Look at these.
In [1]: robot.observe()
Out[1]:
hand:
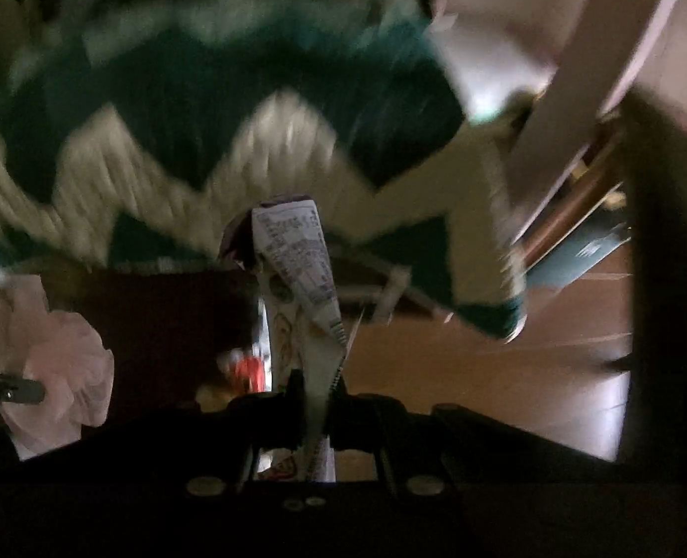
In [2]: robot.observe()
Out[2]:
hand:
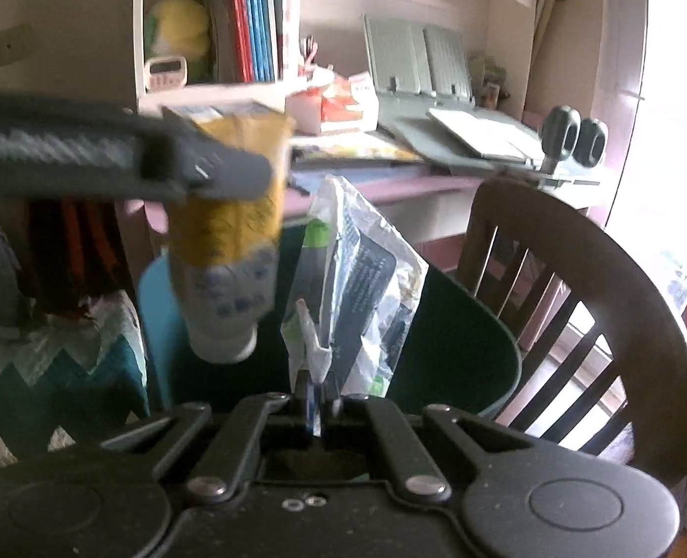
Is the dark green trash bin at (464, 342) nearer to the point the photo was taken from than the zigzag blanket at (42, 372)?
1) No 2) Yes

2)

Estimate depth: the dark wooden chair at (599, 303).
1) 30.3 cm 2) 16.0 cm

1)

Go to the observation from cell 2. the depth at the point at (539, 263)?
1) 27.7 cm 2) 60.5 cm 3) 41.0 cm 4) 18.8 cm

3)

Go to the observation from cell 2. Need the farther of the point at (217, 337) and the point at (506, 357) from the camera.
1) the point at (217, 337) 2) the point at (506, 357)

2)

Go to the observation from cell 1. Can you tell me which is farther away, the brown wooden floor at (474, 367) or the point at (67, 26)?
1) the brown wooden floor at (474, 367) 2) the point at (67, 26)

1)

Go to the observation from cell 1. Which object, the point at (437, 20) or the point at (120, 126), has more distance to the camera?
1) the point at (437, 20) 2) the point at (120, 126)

1)

